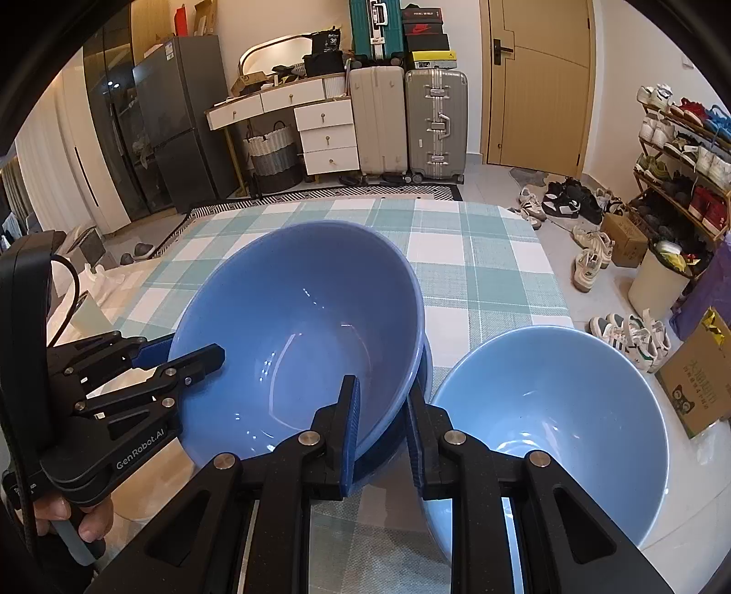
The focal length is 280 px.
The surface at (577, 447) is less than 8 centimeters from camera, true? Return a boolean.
False
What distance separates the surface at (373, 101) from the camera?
About 138.7 centimeters from the camera.
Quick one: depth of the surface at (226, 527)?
Depth: 4.6 centimeters.
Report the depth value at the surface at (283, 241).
20.5 centimeters or so.
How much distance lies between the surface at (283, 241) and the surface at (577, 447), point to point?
About 29.7 centimeters, straight-line.
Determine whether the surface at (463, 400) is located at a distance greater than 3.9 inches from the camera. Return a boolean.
True
